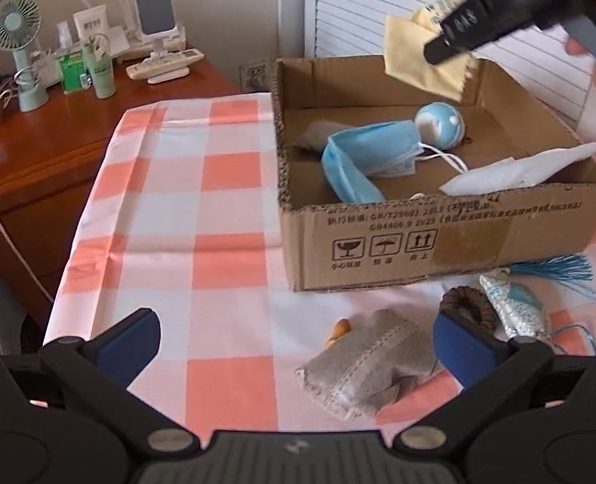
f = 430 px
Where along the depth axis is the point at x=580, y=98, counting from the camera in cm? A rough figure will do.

48

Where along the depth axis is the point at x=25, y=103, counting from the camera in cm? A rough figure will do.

61

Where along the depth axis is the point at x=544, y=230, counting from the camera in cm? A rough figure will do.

28

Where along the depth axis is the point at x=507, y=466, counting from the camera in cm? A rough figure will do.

5

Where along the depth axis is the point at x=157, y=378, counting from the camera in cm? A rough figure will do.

25

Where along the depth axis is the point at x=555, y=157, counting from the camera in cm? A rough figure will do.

26

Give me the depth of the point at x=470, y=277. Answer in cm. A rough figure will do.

30

